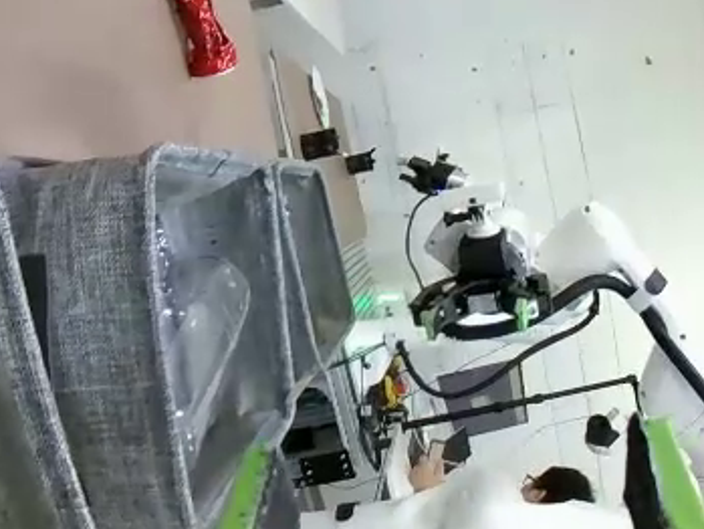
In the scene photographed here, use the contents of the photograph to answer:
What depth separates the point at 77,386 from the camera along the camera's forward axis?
0.339 m

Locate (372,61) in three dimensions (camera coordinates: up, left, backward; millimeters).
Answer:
(942, -83, -3323)

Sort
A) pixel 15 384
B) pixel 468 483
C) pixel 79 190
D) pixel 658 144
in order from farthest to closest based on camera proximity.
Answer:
pixel 658 144
pixel 468 483
pixel 79 190
pixel 15 384

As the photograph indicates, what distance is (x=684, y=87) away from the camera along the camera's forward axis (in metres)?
3.179

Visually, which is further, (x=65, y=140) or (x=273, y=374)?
(x=273, y=374)

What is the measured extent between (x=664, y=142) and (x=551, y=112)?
1.879 ft

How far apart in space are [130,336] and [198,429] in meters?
0.255

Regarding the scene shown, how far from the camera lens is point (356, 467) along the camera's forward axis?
1.916m

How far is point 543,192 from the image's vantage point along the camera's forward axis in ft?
11.001

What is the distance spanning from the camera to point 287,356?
0.616 m

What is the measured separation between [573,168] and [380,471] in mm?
1944

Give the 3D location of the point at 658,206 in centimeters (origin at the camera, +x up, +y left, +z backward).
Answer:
(27.9, -146.5, -329.4)

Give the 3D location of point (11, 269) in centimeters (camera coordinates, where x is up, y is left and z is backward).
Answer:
(-0.2, 14.3, -28.5)

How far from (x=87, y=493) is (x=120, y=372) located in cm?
7.0

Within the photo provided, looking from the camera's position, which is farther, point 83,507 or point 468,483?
point 468,483

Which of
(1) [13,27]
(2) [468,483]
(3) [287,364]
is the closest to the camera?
(1) [13,27]

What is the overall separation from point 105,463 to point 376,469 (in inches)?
67.46

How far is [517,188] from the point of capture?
132.42 inches

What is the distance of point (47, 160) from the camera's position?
1.484ft

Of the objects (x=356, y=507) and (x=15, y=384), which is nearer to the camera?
(x=15, y=384)

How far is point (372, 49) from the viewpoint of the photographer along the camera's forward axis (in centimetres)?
331.4

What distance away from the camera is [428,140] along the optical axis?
132.43 inches

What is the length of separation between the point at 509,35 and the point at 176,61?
9.209 feet
